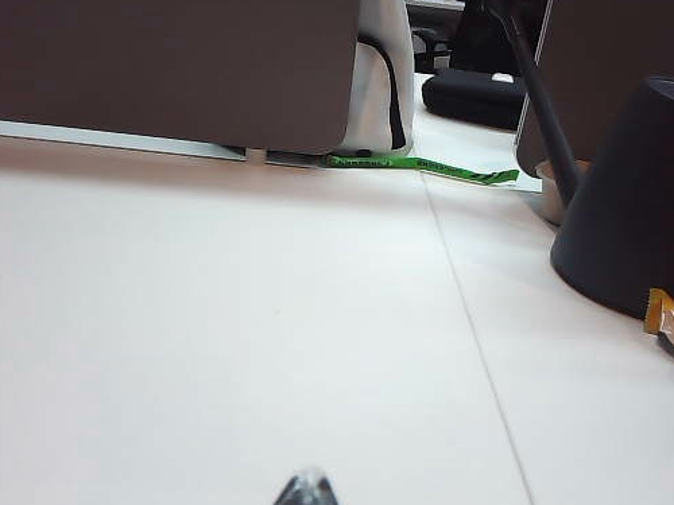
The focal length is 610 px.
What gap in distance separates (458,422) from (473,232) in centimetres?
28.2

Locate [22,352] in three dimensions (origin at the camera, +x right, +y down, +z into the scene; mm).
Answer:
(-187, 59, 377)

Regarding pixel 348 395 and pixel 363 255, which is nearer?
pixel 348 395

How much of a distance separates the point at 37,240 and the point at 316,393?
0.280 m

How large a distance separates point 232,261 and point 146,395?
166 millimetres

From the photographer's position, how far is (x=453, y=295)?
48.6cm

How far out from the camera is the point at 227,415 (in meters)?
0.345

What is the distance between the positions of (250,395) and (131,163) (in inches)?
15.75

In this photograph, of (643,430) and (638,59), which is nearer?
(643,430)

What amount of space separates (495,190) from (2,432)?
1.841ft

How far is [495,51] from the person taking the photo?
9.235 ft

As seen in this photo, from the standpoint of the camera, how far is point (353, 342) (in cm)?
41.7

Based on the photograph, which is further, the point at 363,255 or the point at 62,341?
the point at 363,255

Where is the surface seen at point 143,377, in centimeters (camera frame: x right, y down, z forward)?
(-11.3, 7.3, 36.6)

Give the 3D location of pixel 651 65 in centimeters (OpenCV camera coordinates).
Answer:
(33.7, -20.0, 64.0)

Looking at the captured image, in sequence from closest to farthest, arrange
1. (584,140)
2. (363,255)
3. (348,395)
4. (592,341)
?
(348,395) < (592,341) < (363,255) < (584,140)

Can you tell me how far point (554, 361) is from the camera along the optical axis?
0.419m

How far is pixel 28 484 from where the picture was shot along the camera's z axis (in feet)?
0.962

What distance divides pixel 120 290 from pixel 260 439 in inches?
7.07

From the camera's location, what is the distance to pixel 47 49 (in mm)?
648

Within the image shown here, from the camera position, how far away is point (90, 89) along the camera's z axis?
2.192 feet

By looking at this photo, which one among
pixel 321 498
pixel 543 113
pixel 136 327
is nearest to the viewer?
pixel 321 498

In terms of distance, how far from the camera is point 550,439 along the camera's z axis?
349mm
